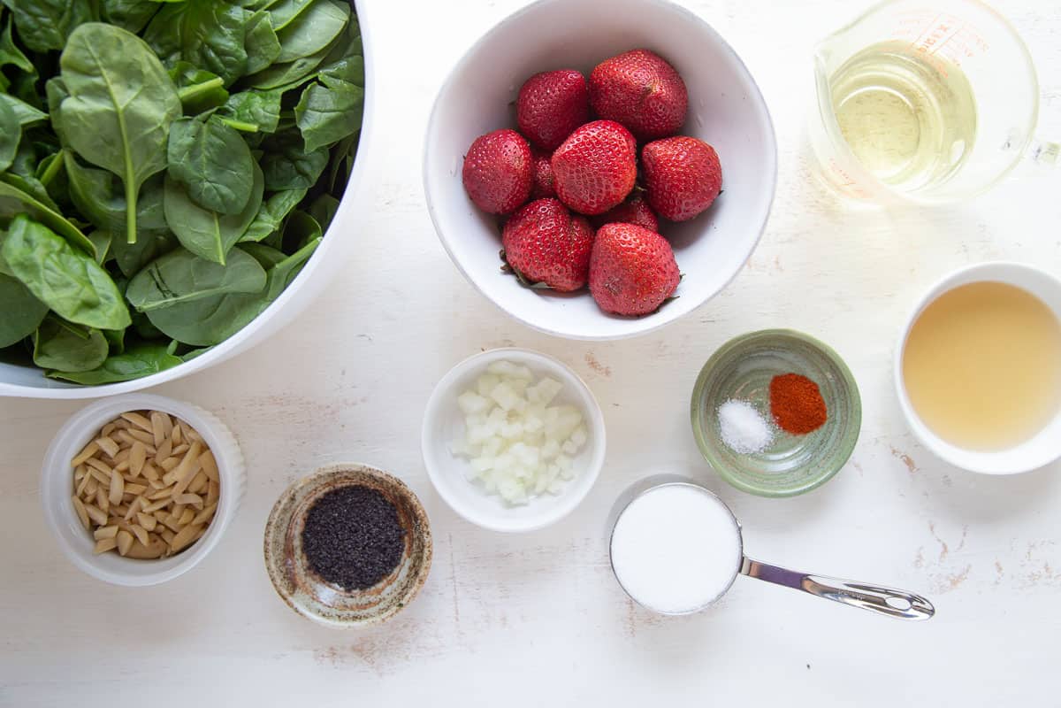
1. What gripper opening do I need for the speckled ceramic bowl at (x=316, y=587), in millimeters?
Roughly 78mm.
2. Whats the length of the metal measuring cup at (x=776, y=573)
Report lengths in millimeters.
Roughly 153mm.
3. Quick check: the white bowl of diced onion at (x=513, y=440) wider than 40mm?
Yes.
